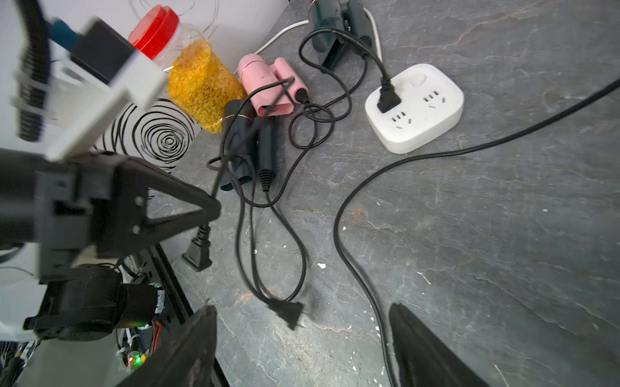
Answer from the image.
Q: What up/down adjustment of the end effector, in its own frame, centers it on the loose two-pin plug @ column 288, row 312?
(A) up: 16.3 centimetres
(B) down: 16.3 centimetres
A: (B) down: 16.3 centimetres
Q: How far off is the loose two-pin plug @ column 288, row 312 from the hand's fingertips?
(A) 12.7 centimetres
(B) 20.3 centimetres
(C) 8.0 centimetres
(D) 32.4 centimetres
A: (B) 20.3 centimetres
